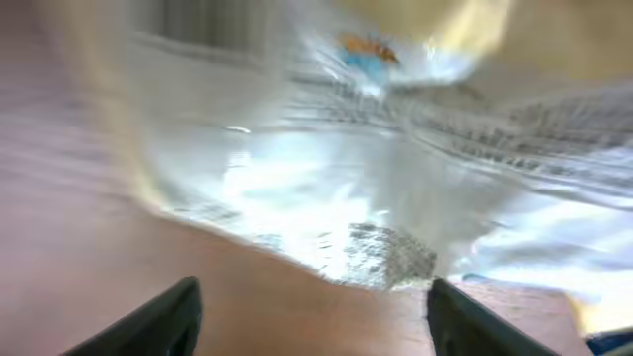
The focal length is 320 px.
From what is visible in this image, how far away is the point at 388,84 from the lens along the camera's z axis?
11.2 cm

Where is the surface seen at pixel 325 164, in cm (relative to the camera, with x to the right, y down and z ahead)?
(0.5, -0.5, 13.1)

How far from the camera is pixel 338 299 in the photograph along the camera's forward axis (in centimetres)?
17.3

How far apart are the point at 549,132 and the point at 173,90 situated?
0.457 feet

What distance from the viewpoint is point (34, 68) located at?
4.97 inches

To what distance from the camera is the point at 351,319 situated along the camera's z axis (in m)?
0.181

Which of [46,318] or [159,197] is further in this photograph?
[46,318]

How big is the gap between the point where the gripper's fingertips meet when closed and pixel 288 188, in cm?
5.5

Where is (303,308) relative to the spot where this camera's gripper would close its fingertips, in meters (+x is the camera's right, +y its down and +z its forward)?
(-0.006, 0.039, 0.086)

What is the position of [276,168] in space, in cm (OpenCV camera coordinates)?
(-1.6, -0.3, 13.6)

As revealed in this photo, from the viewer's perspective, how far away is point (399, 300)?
6.58 inches

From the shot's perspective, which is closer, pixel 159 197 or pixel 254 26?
pixel 254 26

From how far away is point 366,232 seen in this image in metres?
0.144

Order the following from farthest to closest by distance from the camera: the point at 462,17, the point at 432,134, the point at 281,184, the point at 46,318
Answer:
the point at 46,318
the point at 281,184
the point at 432,134
the point at 462,17

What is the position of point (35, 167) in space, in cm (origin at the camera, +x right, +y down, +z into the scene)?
(-13.4, -0.4, 15.3)

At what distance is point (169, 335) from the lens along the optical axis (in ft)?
0.247

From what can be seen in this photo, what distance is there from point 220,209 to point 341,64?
0.284ft

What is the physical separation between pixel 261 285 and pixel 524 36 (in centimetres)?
15.9

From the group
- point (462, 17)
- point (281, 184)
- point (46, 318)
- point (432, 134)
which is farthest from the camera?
point (46, 318)

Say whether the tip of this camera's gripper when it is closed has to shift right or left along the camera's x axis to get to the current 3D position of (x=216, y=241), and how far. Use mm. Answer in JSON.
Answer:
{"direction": "left", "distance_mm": 49}

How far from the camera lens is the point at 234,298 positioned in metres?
0.184

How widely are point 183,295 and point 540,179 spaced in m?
0.130

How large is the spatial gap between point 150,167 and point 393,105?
0.108 metres

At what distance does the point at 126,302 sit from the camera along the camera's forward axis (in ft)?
0.660

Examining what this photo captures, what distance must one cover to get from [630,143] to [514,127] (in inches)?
1.57

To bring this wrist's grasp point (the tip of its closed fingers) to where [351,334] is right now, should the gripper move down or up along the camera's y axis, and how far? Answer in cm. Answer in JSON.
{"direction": "down", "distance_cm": 5.8}

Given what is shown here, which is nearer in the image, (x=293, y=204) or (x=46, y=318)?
(x=293, y=204)
